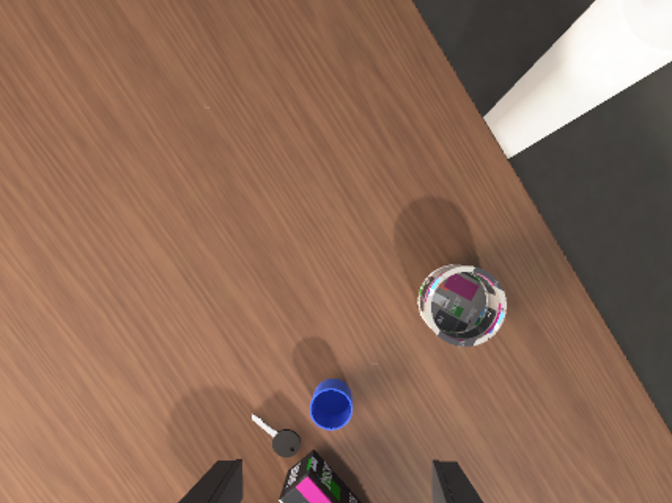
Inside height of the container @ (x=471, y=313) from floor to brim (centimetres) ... 4
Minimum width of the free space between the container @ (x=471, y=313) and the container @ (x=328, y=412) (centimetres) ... 9
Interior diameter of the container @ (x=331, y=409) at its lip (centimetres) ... 3
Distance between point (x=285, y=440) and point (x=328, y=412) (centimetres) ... 5
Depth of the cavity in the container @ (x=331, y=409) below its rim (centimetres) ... 3
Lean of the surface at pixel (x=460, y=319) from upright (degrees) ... 90
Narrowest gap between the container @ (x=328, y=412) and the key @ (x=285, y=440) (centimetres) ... 3
